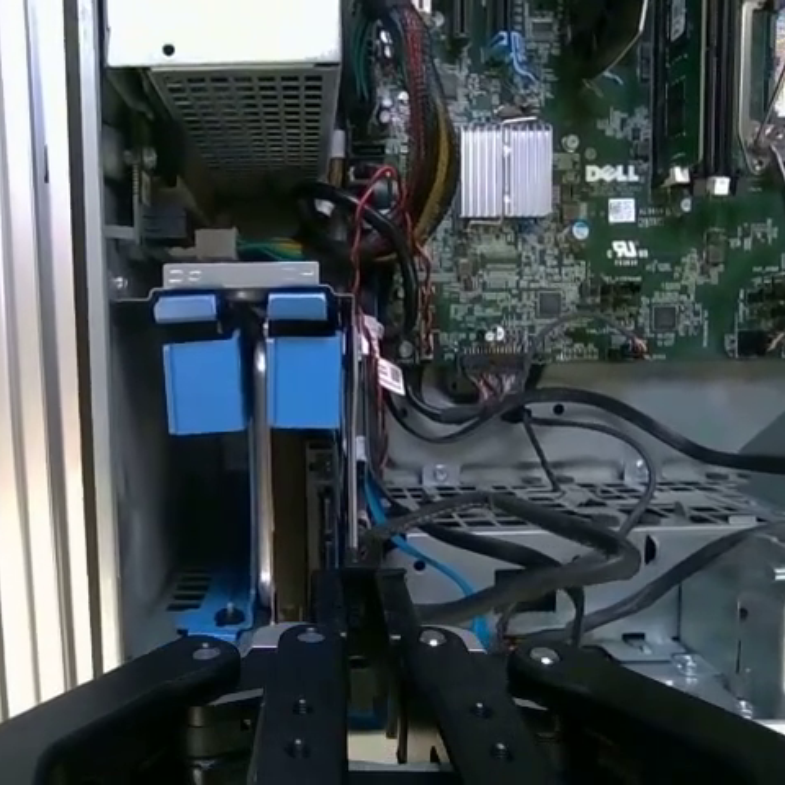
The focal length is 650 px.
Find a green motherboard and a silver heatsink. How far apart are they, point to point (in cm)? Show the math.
Green motherboard: pixel (707, 273), depth ≈ 32.0 cm
Silver heatsink: pixel (507, 156), depth ≈ 30.8 cm
Difference in the image plane ≈ 11.7 cm
Depth difference = 32.0 − 30.8 = 1.2 cm
Total distance = √(difference in the image plane² + depth difference²) = √(11.7² + 1.2²) = 11.8 cm
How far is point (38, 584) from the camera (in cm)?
34.7
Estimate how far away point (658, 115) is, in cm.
30.9
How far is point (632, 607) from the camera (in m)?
0.24
